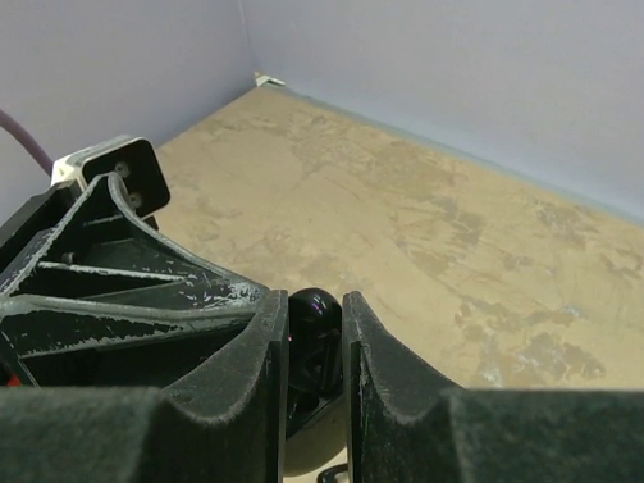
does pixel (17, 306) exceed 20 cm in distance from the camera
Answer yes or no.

No

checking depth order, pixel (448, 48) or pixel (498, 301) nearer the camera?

Pixel (498, 301)

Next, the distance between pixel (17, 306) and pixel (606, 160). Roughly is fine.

56 cm

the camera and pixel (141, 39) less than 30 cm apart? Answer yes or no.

No

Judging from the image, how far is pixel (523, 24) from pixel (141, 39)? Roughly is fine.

48 cm

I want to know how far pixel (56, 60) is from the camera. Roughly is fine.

60 cm

